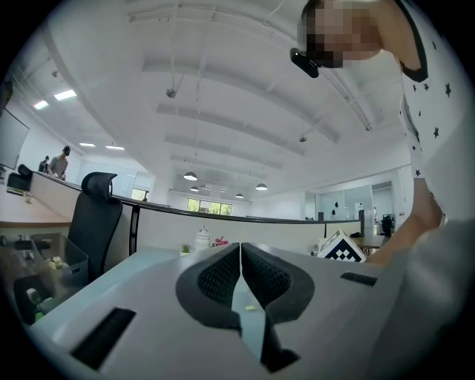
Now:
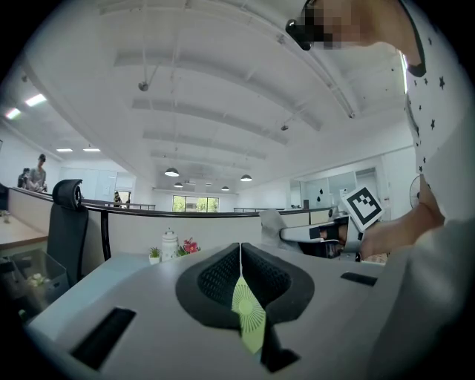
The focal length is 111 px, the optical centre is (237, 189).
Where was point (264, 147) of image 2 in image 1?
[281, 157]
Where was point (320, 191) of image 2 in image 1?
[336, 204]
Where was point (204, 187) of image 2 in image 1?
[219, 193]
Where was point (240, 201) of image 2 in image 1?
[253, 209]
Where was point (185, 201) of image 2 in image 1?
[198, 205]
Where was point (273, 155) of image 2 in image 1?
[289, 165]
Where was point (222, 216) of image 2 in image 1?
[244, 220]
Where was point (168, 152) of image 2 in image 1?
[187, 157]
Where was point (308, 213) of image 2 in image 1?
[324, 224]
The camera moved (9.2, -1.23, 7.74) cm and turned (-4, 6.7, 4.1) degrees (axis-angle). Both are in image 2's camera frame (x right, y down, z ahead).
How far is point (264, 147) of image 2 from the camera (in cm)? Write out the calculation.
Same point in image 1: (281, 157)
Lens distortion: small
With the camera's turn undone = (281, 157) rotated by (4, -6.7, -4.1) degrees = (265, 147)
Parallax in x = 265 - 264 = 1 px, too small to triangulate
Depth by eye ≈ 451.6 cm
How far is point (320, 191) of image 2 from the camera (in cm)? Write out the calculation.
Same point in image 1: (336, 204)
Lens distortion: too large to triangulate
Depth by eye ≈ 440.4 cm
